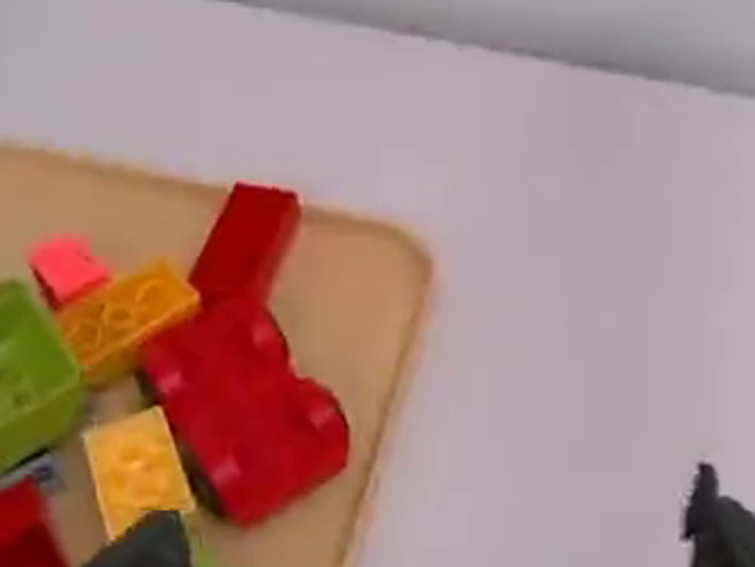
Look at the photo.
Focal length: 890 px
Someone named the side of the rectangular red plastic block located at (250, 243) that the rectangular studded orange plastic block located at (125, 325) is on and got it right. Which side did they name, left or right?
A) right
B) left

B

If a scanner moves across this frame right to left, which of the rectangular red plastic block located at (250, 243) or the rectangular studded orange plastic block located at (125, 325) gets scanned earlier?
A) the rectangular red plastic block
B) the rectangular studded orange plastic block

A

